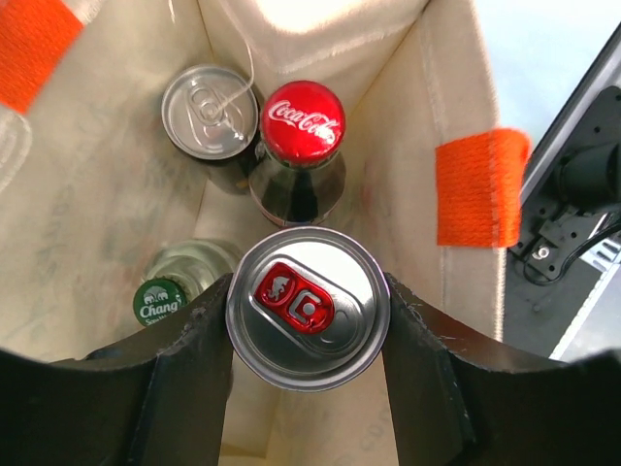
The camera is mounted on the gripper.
- nearer item, point (8, 166) vs point (377, 223): point (8, 166)
- nearer item, point (433, 328) vs point (212, 17): point (433, 328)
- nearer item, point (134, 56) vs point (526, 278): point (134, 56)
- camera-to-point (373, 22) distance (inches): 5.3
